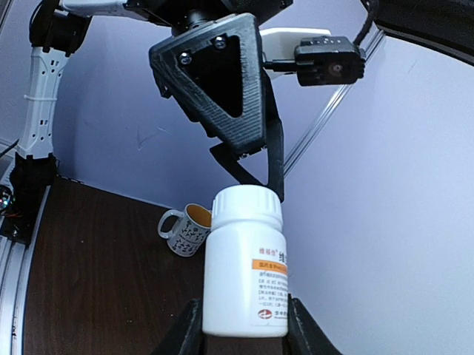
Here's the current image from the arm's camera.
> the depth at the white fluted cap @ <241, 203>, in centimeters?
The depth of the white fluted cap @ <241, 203> is 9.2 centimeters.
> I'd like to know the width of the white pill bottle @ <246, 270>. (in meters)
The breadth of the white pill bottle @ <246, 270> is about 0.029 meters.
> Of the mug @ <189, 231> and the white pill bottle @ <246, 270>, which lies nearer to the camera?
Checking the mug @ <189, 231> against the white pill bottle @ <246, 270>, the one with less depth is the white pill bottle.
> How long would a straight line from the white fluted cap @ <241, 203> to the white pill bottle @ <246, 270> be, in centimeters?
The distance of the white fluted cap @ <241, 203> from the white pill bottle @ <246, 270> is about 2.5 centimeters.
